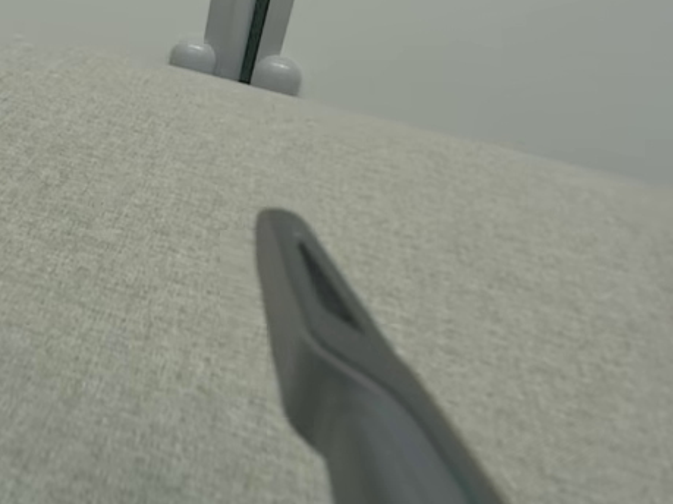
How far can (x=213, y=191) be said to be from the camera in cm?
22.5

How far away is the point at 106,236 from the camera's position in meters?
0.192

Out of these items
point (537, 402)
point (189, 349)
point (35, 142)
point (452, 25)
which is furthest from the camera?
point (452, 25)

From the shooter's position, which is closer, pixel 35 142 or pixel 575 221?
pixel 35 142

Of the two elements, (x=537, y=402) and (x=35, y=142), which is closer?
(x=537, y=402)

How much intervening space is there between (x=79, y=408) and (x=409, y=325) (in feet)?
0.298

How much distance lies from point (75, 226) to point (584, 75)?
468 mm

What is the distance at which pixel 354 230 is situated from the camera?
230 mm

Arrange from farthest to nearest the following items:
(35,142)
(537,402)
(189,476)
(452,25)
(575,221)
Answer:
(452,25) → (575,221) → (35,142) → (537,402) → (189,476)

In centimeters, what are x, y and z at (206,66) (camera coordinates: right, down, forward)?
(-10.2, -15.0, 56.4)

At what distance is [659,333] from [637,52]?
382 mm

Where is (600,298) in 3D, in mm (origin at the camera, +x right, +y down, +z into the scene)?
(74, 12, 238)

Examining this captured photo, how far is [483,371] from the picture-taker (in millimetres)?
197

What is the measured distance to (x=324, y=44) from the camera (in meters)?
0.566

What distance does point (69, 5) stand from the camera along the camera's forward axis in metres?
0.547

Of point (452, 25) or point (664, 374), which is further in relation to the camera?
point (452, 25)

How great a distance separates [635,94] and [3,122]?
48.1 cm

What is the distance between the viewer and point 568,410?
0.641 ft

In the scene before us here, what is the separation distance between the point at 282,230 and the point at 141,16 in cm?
51.0

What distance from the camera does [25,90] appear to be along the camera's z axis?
0.245 m

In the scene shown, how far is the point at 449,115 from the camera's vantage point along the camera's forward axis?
0.596 m

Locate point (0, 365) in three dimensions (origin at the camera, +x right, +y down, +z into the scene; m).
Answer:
(-0.073, 0.026, 0.149)

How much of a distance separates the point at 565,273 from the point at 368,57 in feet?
1.199
